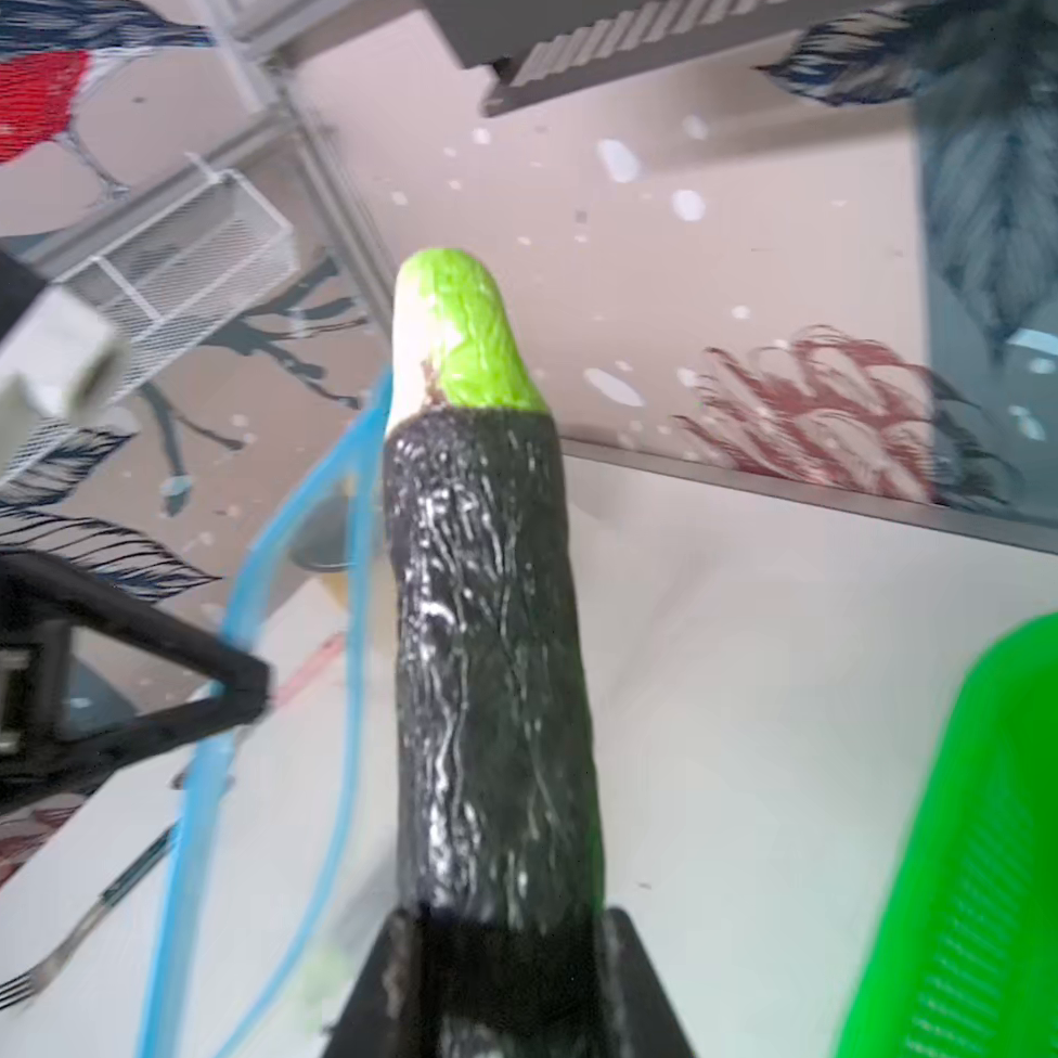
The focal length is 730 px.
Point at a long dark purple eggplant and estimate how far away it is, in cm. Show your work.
Location: (502, 871)
Edge pixels: (399, 726), (588, 715)
Span in the image = sqrt((588 - 399)^2 + (726 - 715)^2) = 189 px
Actual span ≈ 2.5 cm
Depth = focal length * actual span / span in the image = 730 * 2.5 / 189 = 9.7 cm
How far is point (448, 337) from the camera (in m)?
0.104
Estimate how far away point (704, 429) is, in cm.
64.5
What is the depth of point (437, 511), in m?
0.098
